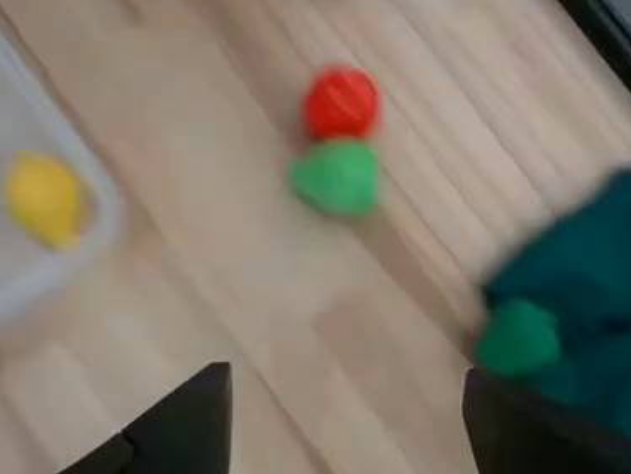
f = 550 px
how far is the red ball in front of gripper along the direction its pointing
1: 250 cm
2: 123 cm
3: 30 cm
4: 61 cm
3: 30 cm
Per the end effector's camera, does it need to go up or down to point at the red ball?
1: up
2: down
1: up
